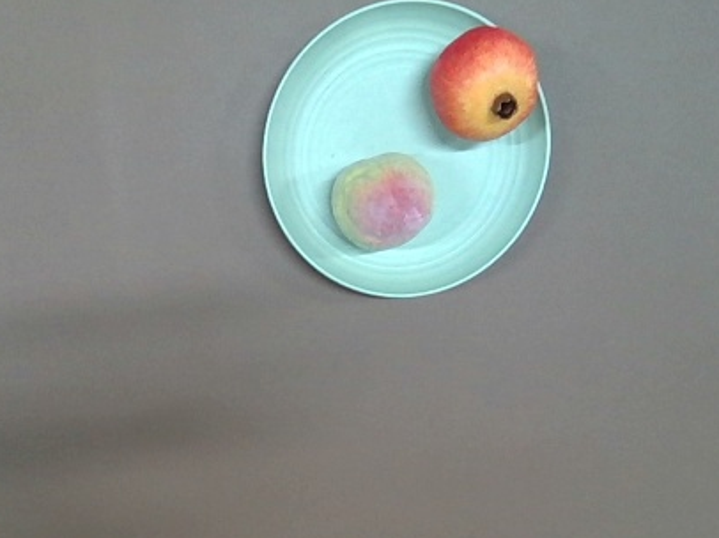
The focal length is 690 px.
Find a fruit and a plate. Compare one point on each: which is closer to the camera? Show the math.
Fruit: at (486, 76), depth ≈ 47.2 cm
Plate: at (353, 94), depth ≈ 54.1 cm
Depths: 47.2 < 54.1
Closer: fruit
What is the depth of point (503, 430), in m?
0.616
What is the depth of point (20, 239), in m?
0.576
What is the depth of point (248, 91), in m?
0.544
